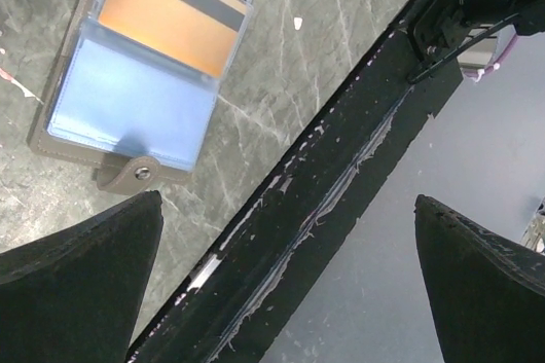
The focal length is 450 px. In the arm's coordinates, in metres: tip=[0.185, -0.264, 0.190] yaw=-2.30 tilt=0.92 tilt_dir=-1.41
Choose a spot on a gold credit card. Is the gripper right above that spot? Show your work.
Gold credit card: at (168, 9)
Spot straight below the gripper: (121, 131)
Gap right in the image ≈ 0.033 m
Gap up in the image ≈ 0.075 m
Image right, in the arm's axes = (cos(yaw), sin(yaw)) = (cos(-2.30), sin(-2.30)) = (-0.666, -0.746)
Image up, in the arm's axes = (-sin(yaw), cos(yaw)) = (0.746, -0.666)
Move = gap right · image right + gap up · image up = 0.033 · (-0.666, -0.746) + 0.075 · (0.746, -0.666) = (0.034, -0.075) m
New position = tip + move = (0.185, -0.264) + (0.034, -0.075) = (0.219, -0.339) m
Length of the move = √(0.034² + (-0.075)²) = 0.082 m
Lined up (within 0.02 m)? 0.082 ≥ 0.02, so no
